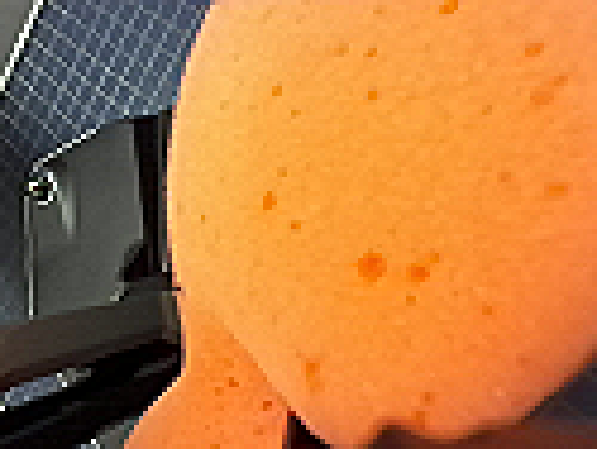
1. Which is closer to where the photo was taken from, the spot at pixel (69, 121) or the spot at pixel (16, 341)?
the spot at pixel (16, 341)
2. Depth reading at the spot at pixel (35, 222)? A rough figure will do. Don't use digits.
sixty-one centimetres
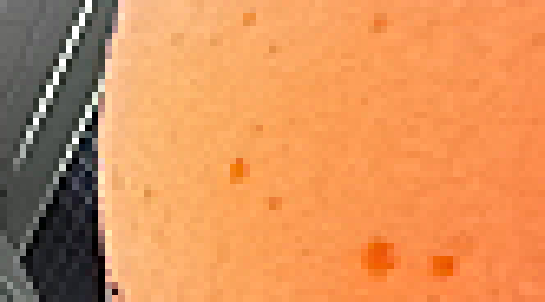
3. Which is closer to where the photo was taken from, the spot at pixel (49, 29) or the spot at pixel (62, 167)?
the spot at pixel (49, 29)
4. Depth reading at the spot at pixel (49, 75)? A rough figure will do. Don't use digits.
one hundred five centimetres
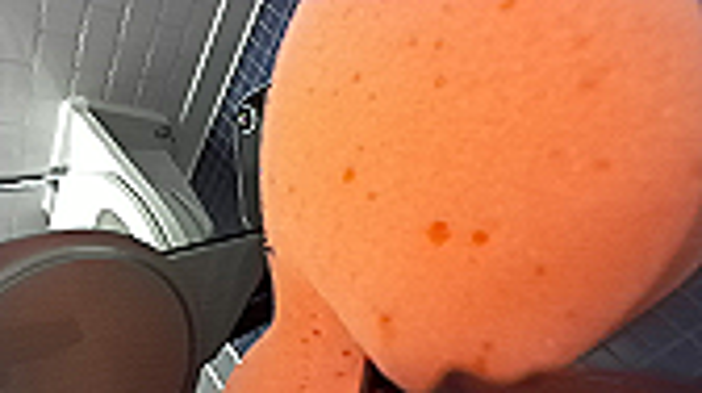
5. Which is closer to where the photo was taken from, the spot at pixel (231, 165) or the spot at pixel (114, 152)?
the spot at pixel (114, 152)
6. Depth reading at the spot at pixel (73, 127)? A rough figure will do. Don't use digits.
ninety centimetres
